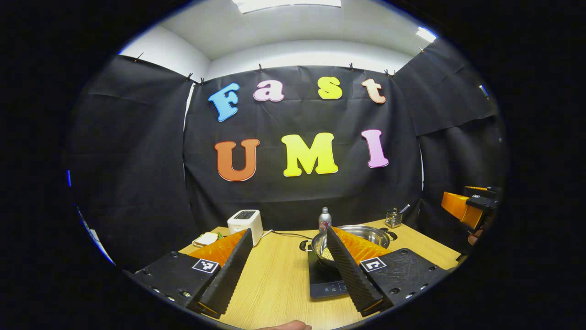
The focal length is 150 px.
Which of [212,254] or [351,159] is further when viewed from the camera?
[351,159]

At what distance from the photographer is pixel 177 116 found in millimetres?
733

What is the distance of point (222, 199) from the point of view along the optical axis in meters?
0.87

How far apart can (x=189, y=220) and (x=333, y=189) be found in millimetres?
1026

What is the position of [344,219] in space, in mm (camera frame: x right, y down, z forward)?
(343, 393, 872)

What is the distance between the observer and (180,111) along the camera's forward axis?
29.57 inches

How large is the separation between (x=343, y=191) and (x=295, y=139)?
18.94 inches

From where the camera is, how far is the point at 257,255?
489 millimetres

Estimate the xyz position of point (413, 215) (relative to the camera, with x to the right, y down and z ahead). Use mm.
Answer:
(934, 424, 790)

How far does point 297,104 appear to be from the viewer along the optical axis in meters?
0.89

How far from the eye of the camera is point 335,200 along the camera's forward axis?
88.8cm

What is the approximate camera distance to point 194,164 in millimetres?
851

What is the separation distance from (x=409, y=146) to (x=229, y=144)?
4.419 ft

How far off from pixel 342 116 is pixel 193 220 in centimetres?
133.9

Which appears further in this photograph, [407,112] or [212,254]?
[407,112]

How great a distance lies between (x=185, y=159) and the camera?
83.6cm

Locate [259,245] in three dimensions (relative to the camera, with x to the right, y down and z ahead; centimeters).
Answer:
(-15.4, 41.0, 57.6)

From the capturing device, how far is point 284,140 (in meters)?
0.88

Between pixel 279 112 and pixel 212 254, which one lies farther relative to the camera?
pixel 279 112

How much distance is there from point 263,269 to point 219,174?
70.8cm

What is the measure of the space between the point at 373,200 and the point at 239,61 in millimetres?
1801
